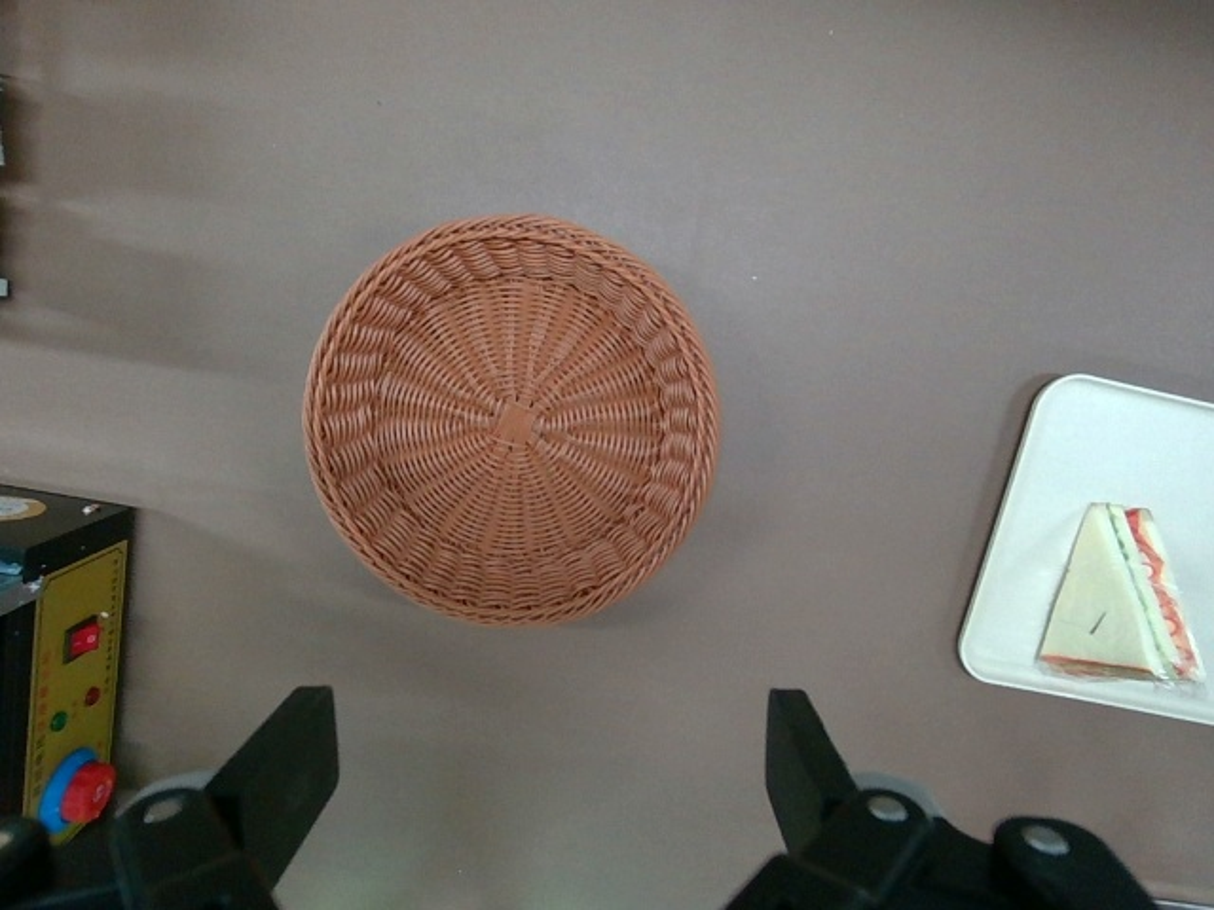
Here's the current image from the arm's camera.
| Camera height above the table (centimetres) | 57.1 |
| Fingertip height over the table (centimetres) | 41.9 |
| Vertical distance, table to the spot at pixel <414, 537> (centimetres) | 2.3 |
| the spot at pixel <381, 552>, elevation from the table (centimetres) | 4.5 |
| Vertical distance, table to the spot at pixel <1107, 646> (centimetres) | 6.7 |
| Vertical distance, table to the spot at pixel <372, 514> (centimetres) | 3.1 |
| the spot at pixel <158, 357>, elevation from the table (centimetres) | 0.0 |
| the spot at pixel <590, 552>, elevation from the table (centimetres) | 2.3 |
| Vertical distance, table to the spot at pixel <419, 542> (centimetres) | 2.4 |
